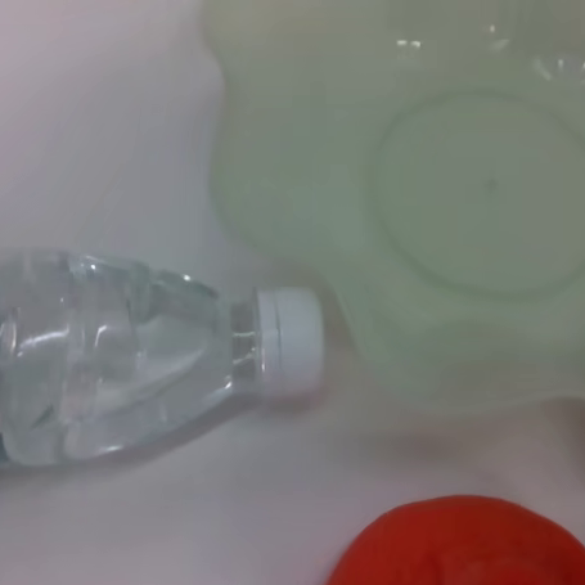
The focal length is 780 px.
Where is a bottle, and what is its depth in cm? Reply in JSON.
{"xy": [28, 359], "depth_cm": 20.6}
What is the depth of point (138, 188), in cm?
27.9
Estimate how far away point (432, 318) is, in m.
0.264
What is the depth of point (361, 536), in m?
0.224
